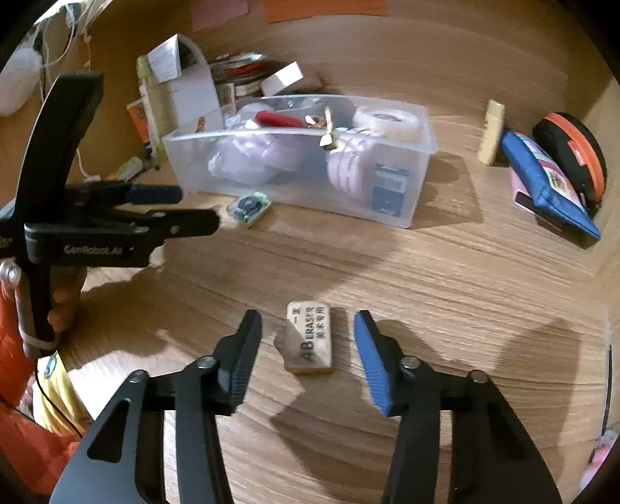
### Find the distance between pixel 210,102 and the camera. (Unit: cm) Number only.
29.2

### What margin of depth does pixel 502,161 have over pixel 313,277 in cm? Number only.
11.4

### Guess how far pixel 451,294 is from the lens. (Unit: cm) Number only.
13.8

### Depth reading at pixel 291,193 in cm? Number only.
20.5

